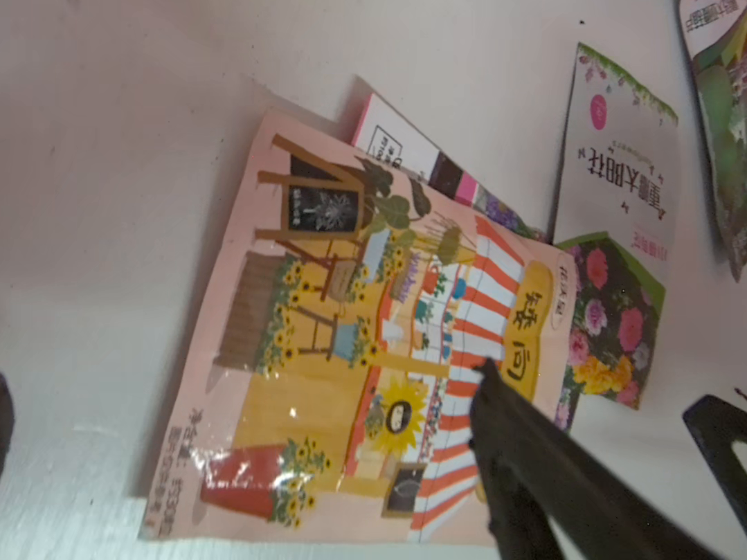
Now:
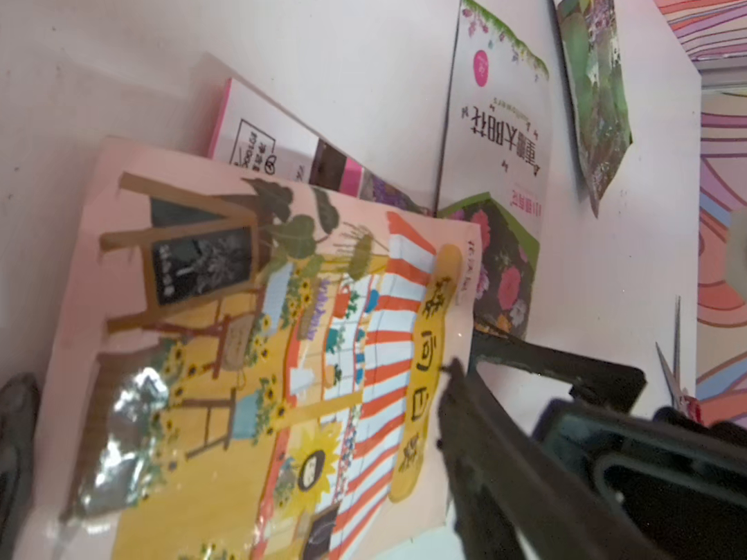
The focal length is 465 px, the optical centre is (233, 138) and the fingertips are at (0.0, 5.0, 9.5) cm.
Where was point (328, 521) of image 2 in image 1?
[414, 480]
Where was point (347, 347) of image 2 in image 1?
[435, 322]
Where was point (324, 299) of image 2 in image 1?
[415, 271]
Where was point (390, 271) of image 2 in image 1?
[477, 267]
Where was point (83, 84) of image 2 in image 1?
[267, 86]
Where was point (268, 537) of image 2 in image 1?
[358, 460]
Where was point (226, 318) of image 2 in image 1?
[334, 256]
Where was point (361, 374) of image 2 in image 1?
[448, 352]
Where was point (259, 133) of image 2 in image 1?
[390, 139]
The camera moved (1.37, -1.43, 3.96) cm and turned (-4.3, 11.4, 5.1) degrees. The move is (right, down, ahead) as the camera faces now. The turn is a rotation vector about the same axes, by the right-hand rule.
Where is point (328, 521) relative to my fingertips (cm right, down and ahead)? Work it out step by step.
Same point in image 1: (414, 480)
Lens distortion: small
Without the rotation = (414, 480) rotated by (4.3, -11.4, -5.1) degrees = (333, 400)
Shift in y = 400 - 521 = -121 px
Pixels from centre = 400 - 138 = 262 px
Depth = (focal length * move down - pixels from centre * move ahead) / shift = (465 * (-1.43) - 262 * 3.96) / (-121) = (-664.95 - 1037.52) / (-121) = -1702.47 / (-121) = 14.1 cm
Right of the camera ≈ 2.8 cm
Down from the camera ≈ 10.9 cm
Offset = (right, down, depth) - fingertips = (2.8, 10.9, 14.1) - (0.0, 5.0, 9.5) = (2.8, 5.9, 4.6) cm
Between the fingers? no
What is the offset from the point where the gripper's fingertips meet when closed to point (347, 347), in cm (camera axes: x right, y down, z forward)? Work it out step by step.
Same point in image 1: (435, 322)
Lens distortion: small
Without the rotation = (435, 322) rotated by (4.3, -11.4, -5.1) degrees = (342, 259)
Shift in y = 259 - 347 = -88 px
Pixels from centre = 259 - 138 = 121 px
Depth = (focal length * move down - pixels from centre * move ahead) / shift = (465 * (-1.43) - 121 * 3.96) / (-88) = (-664.95 - 479.16) / (-88) = -1144.11 / (-88) = 13.0 cm
Right of the camera ≈ 3.2 cm
Down from the camera ≈ 5.5 cm
Offset = (right, down, depth) - fingertips = (3.2, 5.5, 13.0) - (0.0, 5.0, 9.5) = (3.2, 0.5, 3.5) cm
Between the fingers? no
